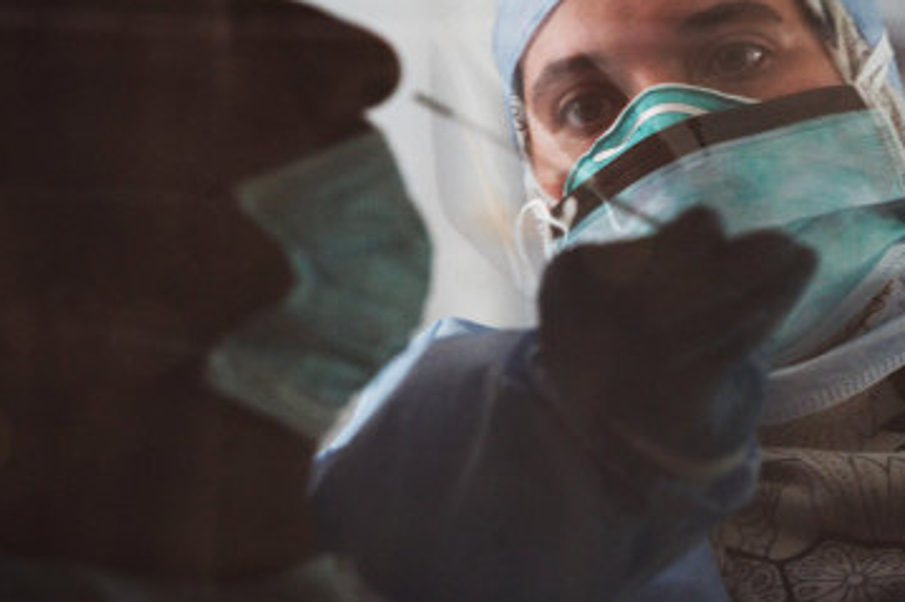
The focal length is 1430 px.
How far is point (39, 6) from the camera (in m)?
0.457
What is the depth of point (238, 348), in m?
0.470
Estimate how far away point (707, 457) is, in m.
0.516
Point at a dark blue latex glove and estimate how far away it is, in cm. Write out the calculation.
Pixel: (669, 336)
Endpoints: (565, 409), (800, 245)
Size in pixels = √((800 - 565)² + (409 - 245)²) = 287 px
Physical size ≈ 10.3 cm
Distance = focal length · physical size / size in pixels = 1430 · 10.3 / 287 = 51.3 cm
